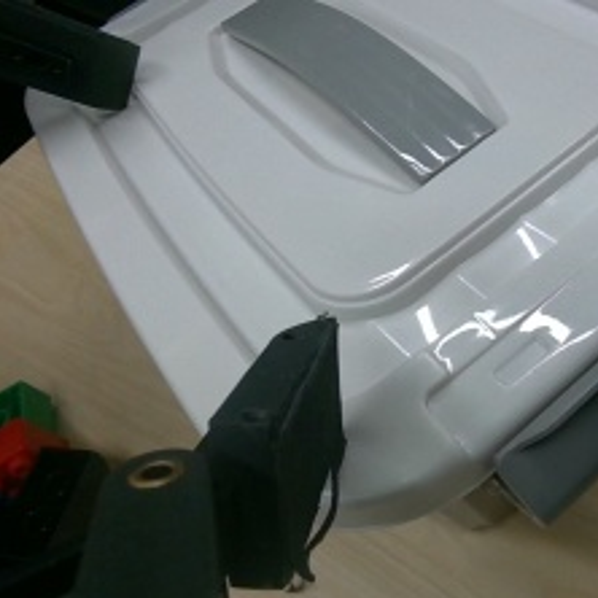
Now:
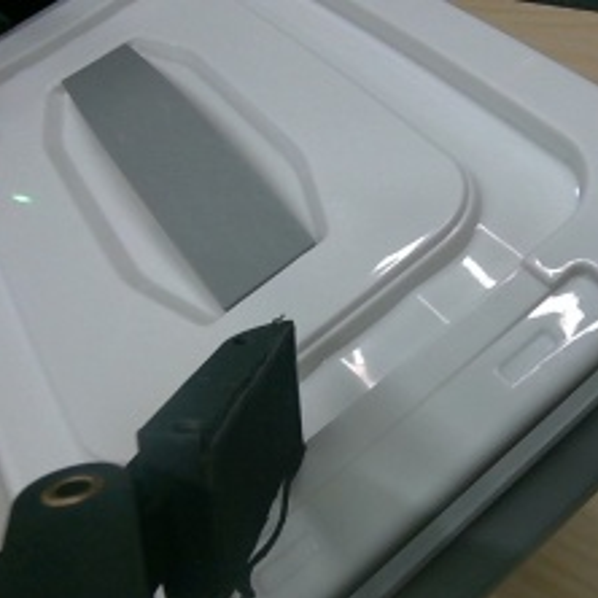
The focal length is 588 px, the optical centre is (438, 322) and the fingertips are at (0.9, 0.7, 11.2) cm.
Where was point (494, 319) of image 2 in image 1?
out of view
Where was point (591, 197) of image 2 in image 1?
out of view
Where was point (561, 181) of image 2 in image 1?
out of view
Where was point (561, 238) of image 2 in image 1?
out of view
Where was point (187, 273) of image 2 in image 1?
[378, 159]
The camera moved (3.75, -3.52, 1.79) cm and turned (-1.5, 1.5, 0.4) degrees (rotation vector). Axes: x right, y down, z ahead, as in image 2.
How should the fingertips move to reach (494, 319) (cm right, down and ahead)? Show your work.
In image 1: out of view, so can't triangulate
Estimated depth ≈ 9.9 cm
Right of the camera = (x - centre x) · depth / focal length = (494 - 438) · 9.9 / 588 = 0.9 cm
Down from the camera = (y - centre y) · depth / focal length = (319 - 322) · 9.9 / 588 = -0.1 cm
From the fingertips = (right, down, depth) - fingertips = (0.9, -0.1, 9.9) - (0.9, 0.7, 11.2) = (0.0, -0.8, -1.3) cm
Between the fingers? maybe
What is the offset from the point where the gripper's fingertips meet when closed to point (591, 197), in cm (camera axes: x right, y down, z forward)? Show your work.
In image 1: out of view, so can't triangulate
Estimated depth ≈ 11.6 cm
Right of the camera = (x - centre x) · depth / focal length = (591 - 438) · 11.6 / 588 = 3.0 cm
Down from the camera = (y - centre y) · depth / focal length = (197 - 322) · 11.6 / 588 = -2.5 cm
From the fingertips = (right, down, depth) - fingertips = (3.0, -2.5, 11.6) - (0.9, 0.7, 11.2) = (2.1, -3.2, 0.4) cm
Between the fingers? no
